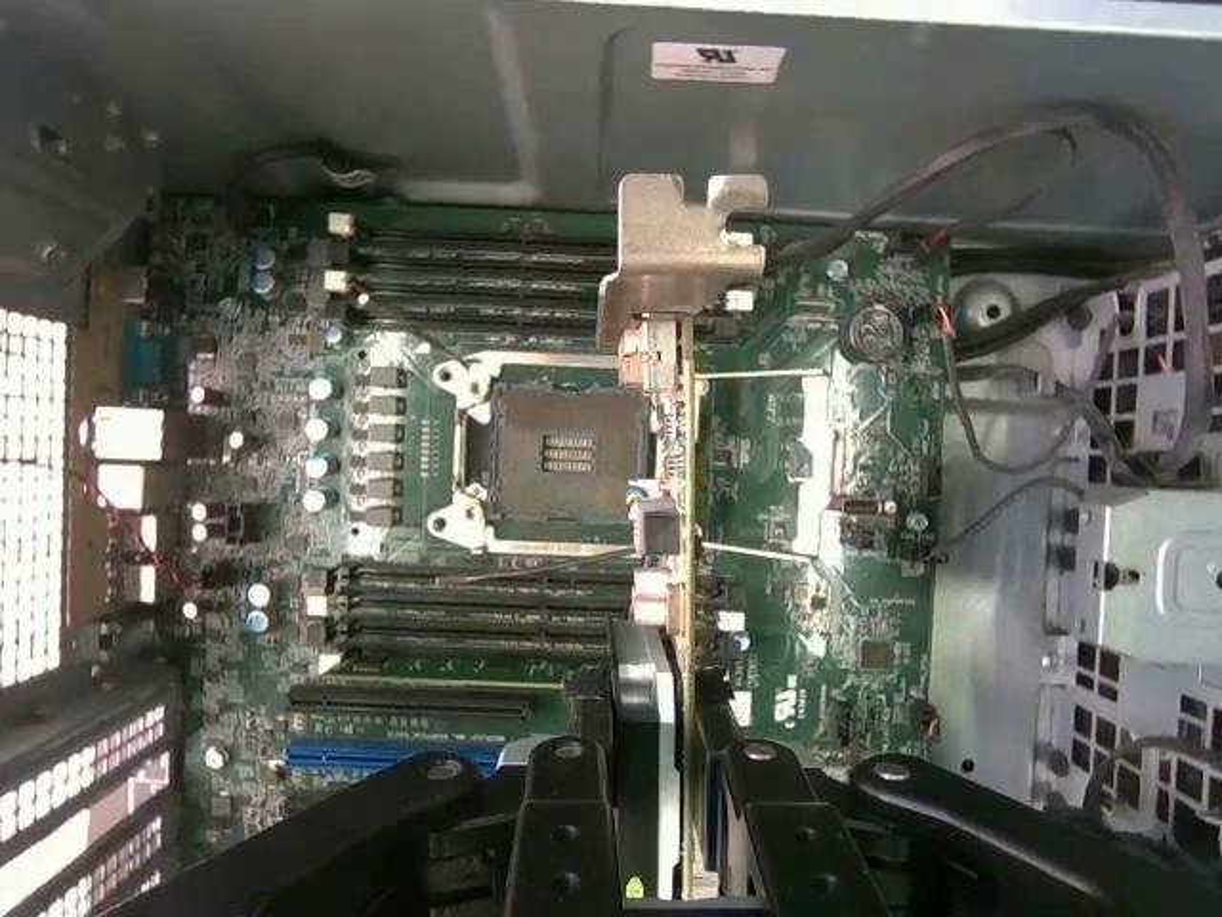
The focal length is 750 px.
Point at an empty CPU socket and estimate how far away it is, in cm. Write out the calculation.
Position in the image: (564, 453)
Edges: (491, 452), (644, 456)
Size in the image = sqrt((644 - 491)^2 + (456 - 452)^2) = 153 px
True size ≈ 5.7 cm
Distance from the camera = focal length * true size / size in the image = 750 * 5.7 / 153 = 27.9 cm
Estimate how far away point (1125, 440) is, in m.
0.276
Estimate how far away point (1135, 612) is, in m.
0.209
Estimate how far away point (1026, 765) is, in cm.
30.7
